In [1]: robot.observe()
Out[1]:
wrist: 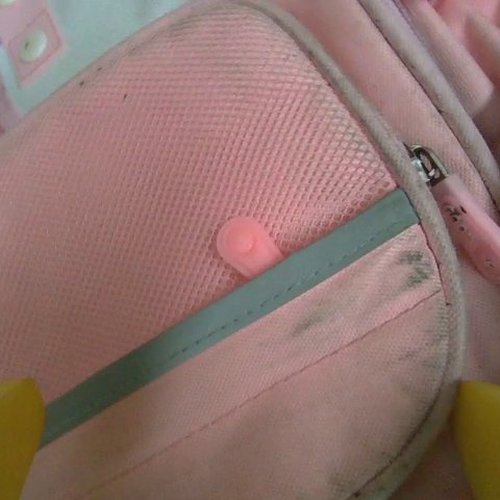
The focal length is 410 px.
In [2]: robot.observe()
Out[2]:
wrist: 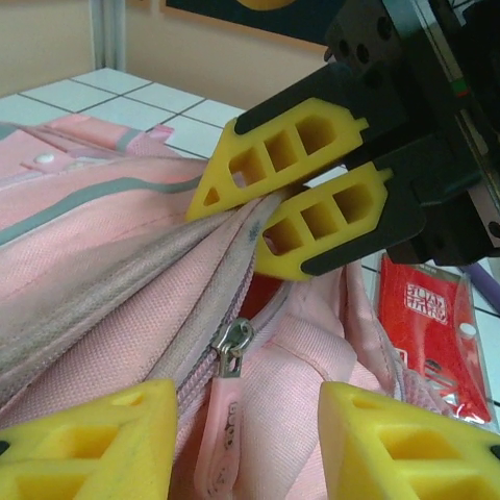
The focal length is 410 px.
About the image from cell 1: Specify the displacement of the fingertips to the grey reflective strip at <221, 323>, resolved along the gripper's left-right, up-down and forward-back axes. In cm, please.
Left 0.6 centimetres, up 1.1 centimetres, forward 1.6 centimetres.
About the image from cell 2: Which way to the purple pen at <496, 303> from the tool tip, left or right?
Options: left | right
right
